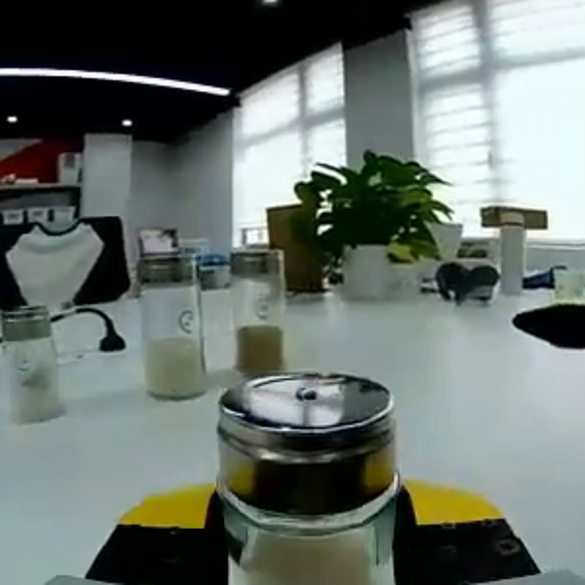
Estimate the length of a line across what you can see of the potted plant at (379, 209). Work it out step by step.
Physical span ≈ 32.9 cm
Opposite edges: (322, 255), (427, 171)
Span in the image = √((427 - 322)² + (255 - 171)²) = 134 px
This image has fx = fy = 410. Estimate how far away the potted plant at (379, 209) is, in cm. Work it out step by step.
Distance from the camera = focal length × physical span / span in the image = 410 × 32.9 / 134 = 100.7 cm
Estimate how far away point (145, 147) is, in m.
4.86
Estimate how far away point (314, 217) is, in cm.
100.9
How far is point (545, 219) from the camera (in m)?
1.59
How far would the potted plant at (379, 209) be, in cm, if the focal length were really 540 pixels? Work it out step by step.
Distance from the camera = focal length × physical span / span in the image = 540 × 32.9 / 134 = 132.6 cm
